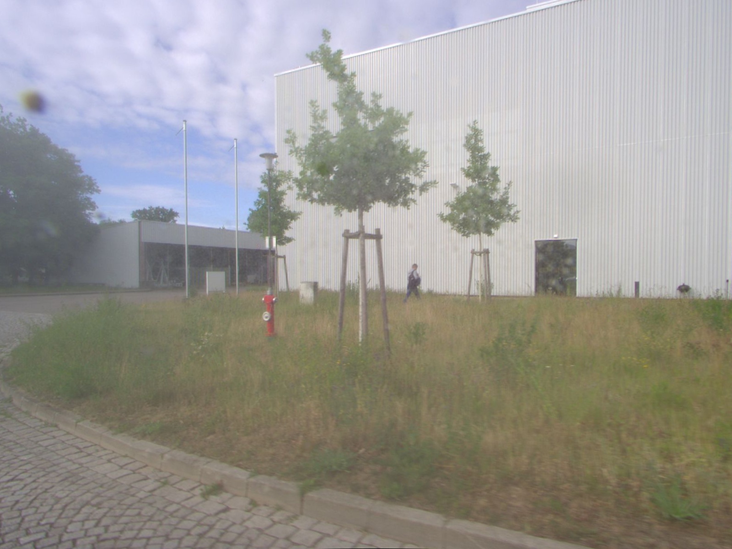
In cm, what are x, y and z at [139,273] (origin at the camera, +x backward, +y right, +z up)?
(-3829, -1908, 10)

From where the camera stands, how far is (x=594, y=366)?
5.71 metres

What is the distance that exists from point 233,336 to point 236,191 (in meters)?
15.3

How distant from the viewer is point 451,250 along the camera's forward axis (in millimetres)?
25370

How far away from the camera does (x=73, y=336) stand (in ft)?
24.2

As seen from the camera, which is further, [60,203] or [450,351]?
[60,203]

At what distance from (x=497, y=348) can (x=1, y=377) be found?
7.57 m

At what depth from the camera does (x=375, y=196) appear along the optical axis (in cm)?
794

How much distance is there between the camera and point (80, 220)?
39664 mm

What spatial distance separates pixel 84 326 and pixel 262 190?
12.8 m

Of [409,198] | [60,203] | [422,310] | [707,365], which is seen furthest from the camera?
[60,203]

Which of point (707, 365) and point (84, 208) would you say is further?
point (84, 208)

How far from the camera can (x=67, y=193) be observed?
35.1m

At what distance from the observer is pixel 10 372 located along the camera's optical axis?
22.3 ft

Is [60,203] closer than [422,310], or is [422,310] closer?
[422,310]

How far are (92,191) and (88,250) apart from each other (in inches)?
290

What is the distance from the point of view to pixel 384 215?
27.3 m

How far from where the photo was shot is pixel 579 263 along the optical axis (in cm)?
2226

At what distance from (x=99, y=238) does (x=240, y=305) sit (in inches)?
1229

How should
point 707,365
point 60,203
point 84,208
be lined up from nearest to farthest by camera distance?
1. point 707,365
2. point 60,203
3. point 84,208

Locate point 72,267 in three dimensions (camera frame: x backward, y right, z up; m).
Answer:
(-42.78, -27.51, 0.59)

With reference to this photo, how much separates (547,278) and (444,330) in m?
19.1

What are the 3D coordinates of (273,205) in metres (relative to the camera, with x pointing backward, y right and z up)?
(-19.32, -3.92, 2.85)
